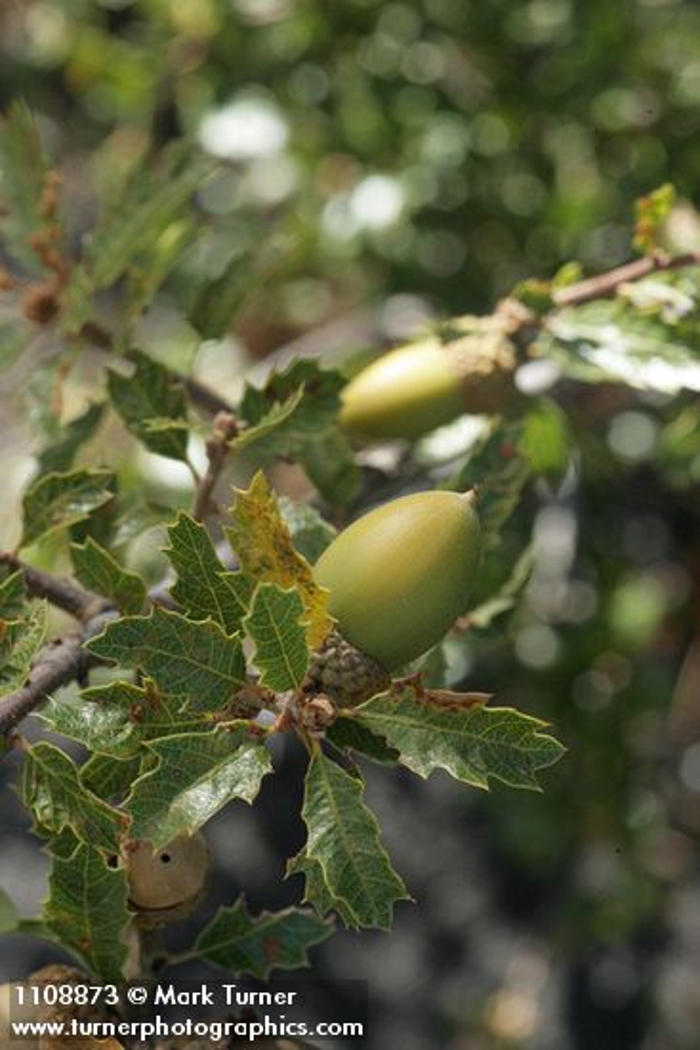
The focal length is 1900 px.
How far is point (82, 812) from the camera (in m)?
0.229
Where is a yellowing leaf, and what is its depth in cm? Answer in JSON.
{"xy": [275, 554], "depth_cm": 22.3}
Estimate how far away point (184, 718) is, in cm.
22.1
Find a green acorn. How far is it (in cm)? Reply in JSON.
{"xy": [399, 579], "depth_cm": 22.1}
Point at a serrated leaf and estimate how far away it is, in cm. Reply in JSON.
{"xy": [460, 737], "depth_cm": 21.7}
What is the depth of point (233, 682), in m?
0.219
